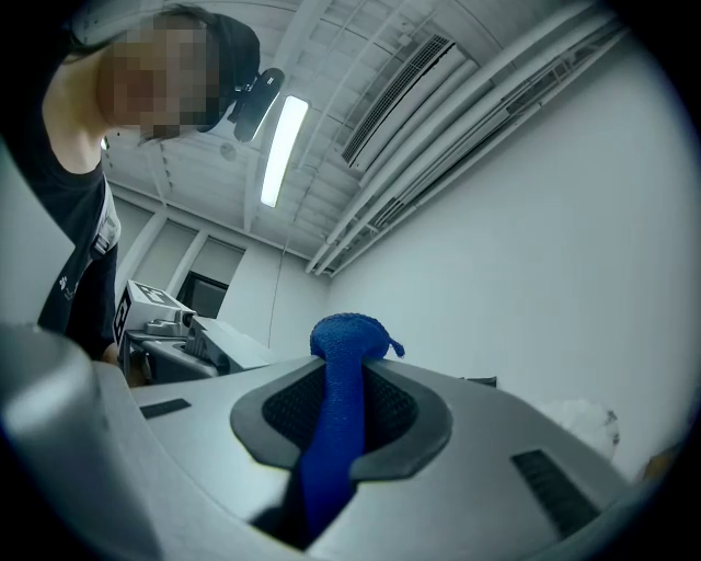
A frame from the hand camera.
estimated depth of point [392, 183]: 141.0cm
estimated depth of point [456, 248]: 101.5cm
estimated depth of point [221, 221]: 220.1cm
estimated depth of point [241, 241]: 245.2cm
estimated depth of point [408, 338]: 111.3cm
estimated depth of point [227, 357]: 8.4cm
